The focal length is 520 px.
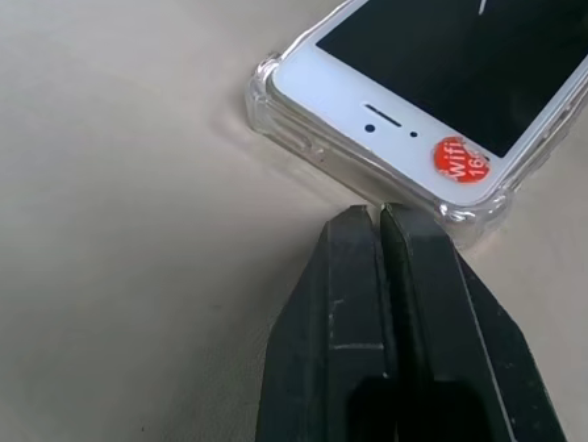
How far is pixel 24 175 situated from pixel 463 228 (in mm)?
92

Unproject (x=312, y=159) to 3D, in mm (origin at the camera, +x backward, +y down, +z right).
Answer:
(-115, -14, 4)

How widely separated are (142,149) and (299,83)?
3.8 centimetres

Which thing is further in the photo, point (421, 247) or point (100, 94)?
point (100, 94)

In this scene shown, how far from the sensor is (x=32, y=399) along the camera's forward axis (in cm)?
9.0

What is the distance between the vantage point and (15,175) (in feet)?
0.37

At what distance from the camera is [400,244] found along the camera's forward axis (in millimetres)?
78

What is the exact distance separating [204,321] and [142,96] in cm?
5.9

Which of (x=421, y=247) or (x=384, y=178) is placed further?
(x=384, y=178)

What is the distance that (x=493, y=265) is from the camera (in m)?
0.11

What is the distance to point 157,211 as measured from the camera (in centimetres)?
11.0

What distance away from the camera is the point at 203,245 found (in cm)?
10.7

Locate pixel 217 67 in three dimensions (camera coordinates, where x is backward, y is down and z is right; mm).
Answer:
(-130, -38, -19)

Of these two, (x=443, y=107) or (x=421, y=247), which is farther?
(x=443, y=107)

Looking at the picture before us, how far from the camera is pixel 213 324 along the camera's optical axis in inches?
3.82

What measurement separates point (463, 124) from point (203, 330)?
67 millimetres

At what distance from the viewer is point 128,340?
0.10 metres
